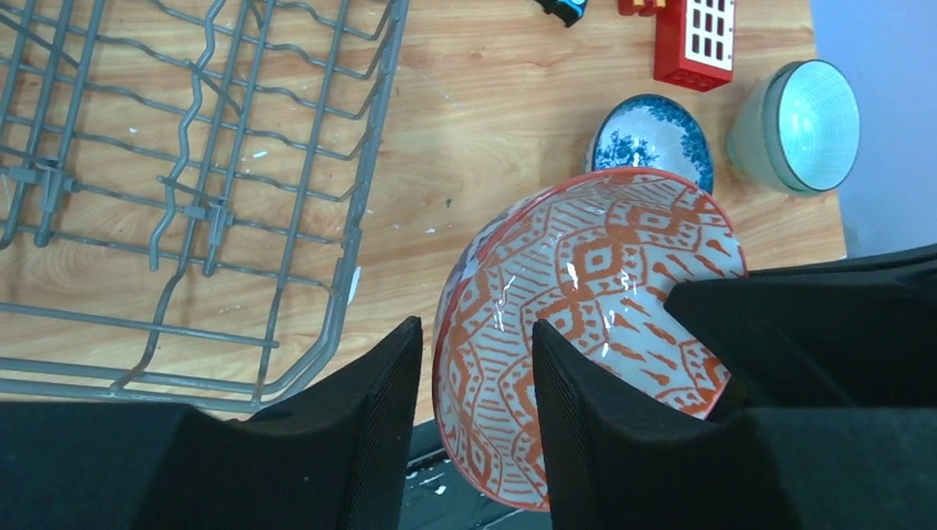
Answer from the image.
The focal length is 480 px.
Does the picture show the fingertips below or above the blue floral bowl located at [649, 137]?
below
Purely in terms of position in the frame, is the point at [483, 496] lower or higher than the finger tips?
lower
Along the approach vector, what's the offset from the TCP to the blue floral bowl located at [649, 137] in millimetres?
263
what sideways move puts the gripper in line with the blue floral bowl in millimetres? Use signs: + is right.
141
